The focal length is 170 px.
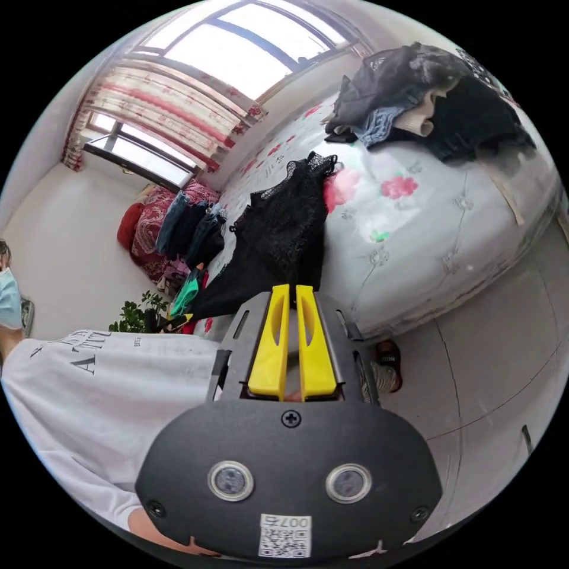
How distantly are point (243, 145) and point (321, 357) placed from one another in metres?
2.210

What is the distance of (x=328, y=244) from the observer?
34.5 cm

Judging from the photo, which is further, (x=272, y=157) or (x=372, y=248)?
(x=272, y=157)

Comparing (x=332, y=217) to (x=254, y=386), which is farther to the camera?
(x=332, y=217)

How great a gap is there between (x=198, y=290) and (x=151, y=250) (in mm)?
973

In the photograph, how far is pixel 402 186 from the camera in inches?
9.94

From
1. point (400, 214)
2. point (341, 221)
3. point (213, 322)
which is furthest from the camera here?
point (213, 322)

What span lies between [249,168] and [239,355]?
173.3cm

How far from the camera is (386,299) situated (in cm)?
23.5

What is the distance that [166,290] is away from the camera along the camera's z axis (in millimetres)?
1341

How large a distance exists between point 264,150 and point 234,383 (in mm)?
1788

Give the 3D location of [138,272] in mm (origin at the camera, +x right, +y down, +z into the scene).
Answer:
(-1528, -199, 1324)

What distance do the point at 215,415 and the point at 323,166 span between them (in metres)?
0.587

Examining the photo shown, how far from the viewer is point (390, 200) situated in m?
0.266

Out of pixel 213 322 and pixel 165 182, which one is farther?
pixel 165 182

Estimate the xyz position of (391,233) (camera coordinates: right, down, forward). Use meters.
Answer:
(0.186, -0.102, 0.247)

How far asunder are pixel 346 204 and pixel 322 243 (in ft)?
0.379

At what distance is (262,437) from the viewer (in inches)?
1.54

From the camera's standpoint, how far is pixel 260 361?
70 mm

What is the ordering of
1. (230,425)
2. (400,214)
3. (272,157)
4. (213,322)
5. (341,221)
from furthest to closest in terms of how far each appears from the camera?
1. (272,157)
2. (213,322)
3. (341,221)
4. (400,214)
5. (230,425)

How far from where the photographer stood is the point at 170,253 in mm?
880

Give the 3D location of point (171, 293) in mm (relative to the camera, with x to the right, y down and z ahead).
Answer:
(-1037, 15, 1304)

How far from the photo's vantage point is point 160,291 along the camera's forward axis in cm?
135.4
